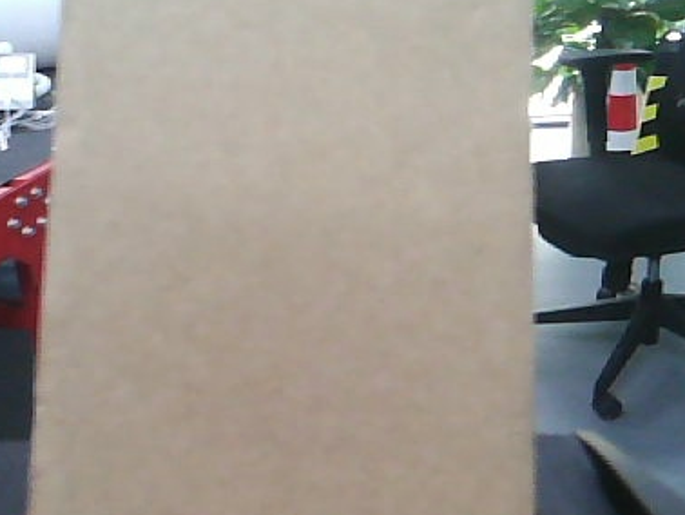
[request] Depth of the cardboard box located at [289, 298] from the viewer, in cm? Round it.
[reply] 8 centimeters
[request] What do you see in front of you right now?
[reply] A plain brown cardboard surface blocks most of my view, with a black office chair and green leaves visible to the right and a red part with silver bolts or studs to the left.
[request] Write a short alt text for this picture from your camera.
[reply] A plain brown cardboard panel up close, with an office chair behind it.
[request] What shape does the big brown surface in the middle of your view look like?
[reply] Roughly rectangular
